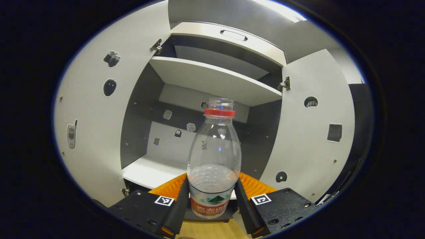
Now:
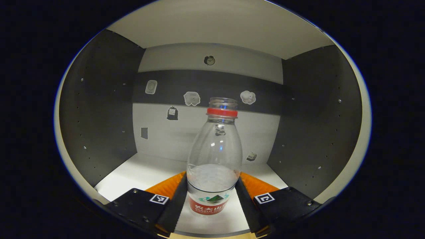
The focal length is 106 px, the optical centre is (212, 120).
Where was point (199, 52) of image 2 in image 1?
[199, 99]
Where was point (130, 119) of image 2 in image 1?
[148, 131]
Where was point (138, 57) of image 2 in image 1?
[160, 88]
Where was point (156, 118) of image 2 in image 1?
[167, 133]
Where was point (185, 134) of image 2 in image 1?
[183, 146]
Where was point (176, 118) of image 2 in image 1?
[179, 136]
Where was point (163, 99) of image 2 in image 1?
[173, 124]
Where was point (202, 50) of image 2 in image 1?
[201, 97]
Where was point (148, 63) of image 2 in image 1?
[166, 96]
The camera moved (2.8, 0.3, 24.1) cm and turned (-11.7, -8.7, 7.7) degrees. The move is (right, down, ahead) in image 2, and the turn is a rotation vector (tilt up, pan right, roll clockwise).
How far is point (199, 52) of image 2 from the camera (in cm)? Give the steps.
Match in image 1: (199, 99)
Lens distortion: too large to triangulate
Depth ~ 24.8 cm
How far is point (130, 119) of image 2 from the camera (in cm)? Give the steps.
Match in image 1: (148, 131)
Lens distortion: too large to triangulate
Depth ~ 27.8 cm
